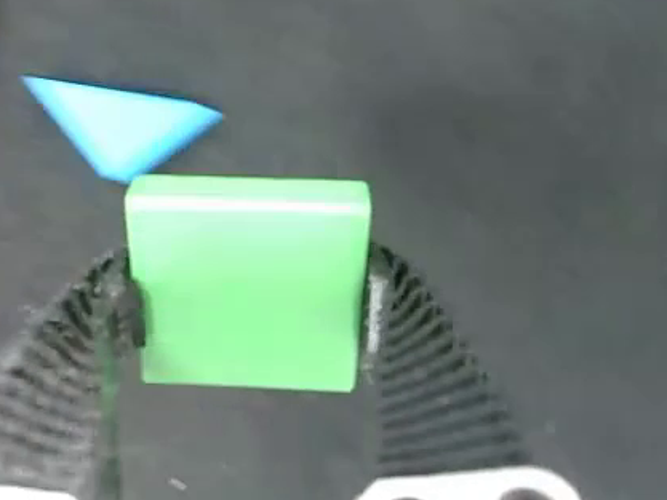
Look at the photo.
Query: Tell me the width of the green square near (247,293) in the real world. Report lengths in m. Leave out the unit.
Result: 0.04
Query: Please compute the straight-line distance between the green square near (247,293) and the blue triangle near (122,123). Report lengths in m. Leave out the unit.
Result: 0.10
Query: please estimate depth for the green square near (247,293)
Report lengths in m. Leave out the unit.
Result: 0.12
